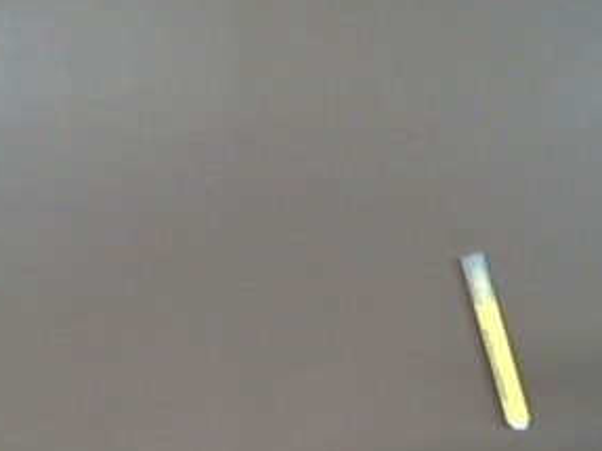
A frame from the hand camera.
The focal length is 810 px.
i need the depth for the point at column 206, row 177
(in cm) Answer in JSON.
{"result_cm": 58.6}
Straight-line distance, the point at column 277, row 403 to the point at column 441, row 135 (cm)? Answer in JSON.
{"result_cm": 22.5}
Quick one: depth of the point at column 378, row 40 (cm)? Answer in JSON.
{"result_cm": 58.3}
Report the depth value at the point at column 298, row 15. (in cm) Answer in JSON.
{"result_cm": 58.0}
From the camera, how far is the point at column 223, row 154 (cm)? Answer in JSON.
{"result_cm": 58.5}
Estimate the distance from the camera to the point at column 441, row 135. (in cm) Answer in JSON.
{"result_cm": 58.8}
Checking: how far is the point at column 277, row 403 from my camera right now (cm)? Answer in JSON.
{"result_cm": 59.9}
